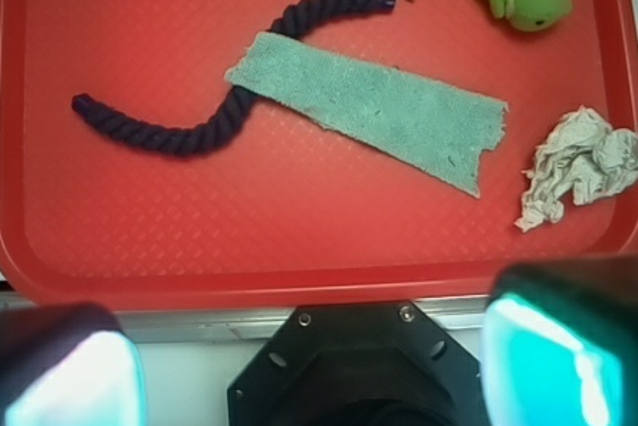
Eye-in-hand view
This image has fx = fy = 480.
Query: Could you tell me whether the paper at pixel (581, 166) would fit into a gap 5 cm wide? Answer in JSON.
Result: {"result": false}
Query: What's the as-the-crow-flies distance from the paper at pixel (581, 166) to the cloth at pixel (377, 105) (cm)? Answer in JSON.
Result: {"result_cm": 12.4}
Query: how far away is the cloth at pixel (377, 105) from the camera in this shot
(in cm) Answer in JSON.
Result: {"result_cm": 29.0}
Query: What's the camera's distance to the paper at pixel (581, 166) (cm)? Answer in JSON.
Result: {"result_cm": 27.1}
